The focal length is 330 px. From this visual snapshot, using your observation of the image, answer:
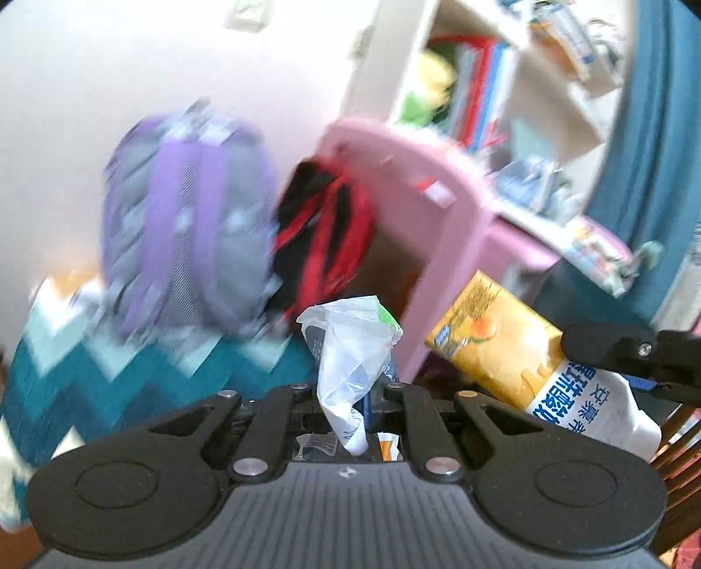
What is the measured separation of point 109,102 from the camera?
449 mm

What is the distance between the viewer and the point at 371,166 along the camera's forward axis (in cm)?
58.6

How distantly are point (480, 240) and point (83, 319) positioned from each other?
0.70 meters

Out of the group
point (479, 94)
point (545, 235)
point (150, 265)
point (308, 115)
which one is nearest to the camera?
point (545, 235)

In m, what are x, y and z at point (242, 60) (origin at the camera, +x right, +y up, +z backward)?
(-0.217, 0.484, -0.537)

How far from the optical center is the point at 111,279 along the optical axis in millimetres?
486

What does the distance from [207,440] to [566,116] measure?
5.079ft

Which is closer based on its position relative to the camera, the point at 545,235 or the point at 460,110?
the point at 545,235

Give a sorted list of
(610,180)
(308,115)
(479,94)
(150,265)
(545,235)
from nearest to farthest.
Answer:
(545,235)
(150,265)
(479,94)
(308,115)
(610,180)

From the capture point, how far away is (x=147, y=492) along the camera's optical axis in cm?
4.5

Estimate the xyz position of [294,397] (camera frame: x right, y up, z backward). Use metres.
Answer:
(-0.016, -0.033, -0.097)

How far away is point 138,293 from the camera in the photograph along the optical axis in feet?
1.62

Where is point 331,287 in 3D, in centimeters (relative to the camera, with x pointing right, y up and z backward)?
(-2.8, 0.6, -60.5)

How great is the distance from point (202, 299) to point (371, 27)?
2.320 ft

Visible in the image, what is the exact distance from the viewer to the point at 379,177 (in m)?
0.57

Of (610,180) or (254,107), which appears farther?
(610,180)

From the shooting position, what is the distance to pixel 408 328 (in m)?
0.48

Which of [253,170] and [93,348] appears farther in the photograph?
[253,170]

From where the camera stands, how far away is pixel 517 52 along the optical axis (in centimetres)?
56.6

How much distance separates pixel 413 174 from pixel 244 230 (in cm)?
32.4

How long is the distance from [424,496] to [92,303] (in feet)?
2.35

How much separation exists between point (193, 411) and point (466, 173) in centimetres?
41.2

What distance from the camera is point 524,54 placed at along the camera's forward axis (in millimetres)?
594
